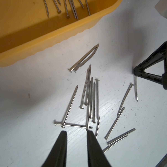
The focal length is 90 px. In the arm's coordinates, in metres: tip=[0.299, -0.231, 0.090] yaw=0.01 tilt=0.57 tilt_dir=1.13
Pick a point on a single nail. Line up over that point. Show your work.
Single nail: at (136, 88)
Spot straight below the gripper: (67, 113)
Error right in the picture ≈ 0.159 m
Error up in the picture ≈ 0.040 m
Picture right, in the arm's axes = (cos(yaw), sin(yaw)) = (cos(0.01), sin(0.01)) = (1.000, 0.010)
Picture up, in the arm's axes = (-sin(yaw), cos(yaw)) = (-0.010, 1.000)
Move = error right × picture right + error up × picture up = 0.159 × (1.000, 0.010) + 0.040 × (-0.010, 1.000) = (0.159, 0.042) m
Goal = tip + move = (0.299, -0.231) + (0.159, 0.042) = (0.458, -0.189) m
Distance to move = √(0.159² + 0.042²) = 0.164 m
Already lined up (within 0.02 m)? 0.164 ≥ 0.02, so no
